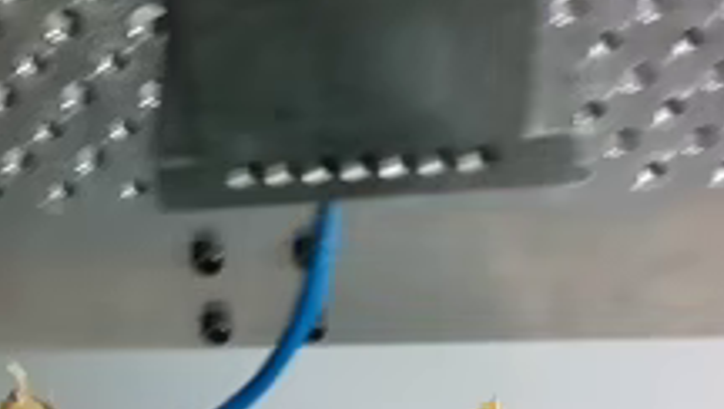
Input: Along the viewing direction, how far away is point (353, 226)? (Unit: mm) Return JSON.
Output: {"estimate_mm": 292}
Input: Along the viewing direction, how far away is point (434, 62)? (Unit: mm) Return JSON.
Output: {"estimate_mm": 259}
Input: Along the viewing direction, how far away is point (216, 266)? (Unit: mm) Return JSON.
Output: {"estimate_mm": 297}
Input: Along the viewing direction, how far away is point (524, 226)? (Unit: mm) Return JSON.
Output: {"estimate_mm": 297}
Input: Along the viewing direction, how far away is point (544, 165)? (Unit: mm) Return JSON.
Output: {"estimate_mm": 283}
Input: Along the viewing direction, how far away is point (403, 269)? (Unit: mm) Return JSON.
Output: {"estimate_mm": 304}
